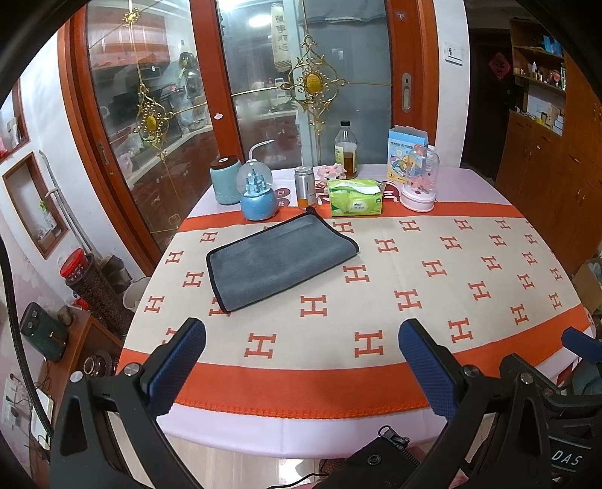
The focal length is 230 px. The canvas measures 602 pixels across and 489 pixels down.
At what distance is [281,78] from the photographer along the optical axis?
655 millimetres

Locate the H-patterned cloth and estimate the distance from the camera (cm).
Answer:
[432,263], 44.2 cm

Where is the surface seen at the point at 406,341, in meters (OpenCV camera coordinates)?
(0.054, 0.044, 0.102)

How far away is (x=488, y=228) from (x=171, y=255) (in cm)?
89.2

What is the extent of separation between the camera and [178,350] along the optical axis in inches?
3.25

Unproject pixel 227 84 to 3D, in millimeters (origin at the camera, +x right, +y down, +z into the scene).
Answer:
(-264, -618, 644)

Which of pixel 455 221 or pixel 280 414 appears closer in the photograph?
pixel 280 414

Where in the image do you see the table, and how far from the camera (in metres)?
[376, 380], 0.292 metres

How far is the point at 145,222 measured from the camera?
112.0 cm

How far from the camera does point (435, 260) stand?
0.446 meters

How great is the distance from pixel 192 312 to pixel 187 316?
1.4cm

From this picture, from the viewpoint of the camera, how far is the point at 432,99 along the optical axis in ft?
2.065

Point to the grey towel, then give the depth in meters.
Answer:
[280, 259], 0.479 meters

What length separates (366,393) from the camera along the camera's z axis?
0.280 meters

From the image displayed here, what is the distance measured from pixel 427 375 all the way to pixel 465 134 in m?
1.078

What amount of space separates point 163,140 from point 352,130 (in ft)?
2.678

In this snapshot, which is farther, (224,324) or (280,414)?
(224,324)

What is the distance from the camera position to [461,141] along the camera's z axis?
733 millimetres

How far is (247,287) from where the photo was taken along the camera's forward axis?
41.9 cm

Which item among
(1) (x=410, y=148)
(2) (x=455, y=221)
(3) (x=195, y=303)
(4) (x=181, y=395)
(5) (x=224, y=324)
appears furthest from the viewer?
(1) (x=410, y=148)
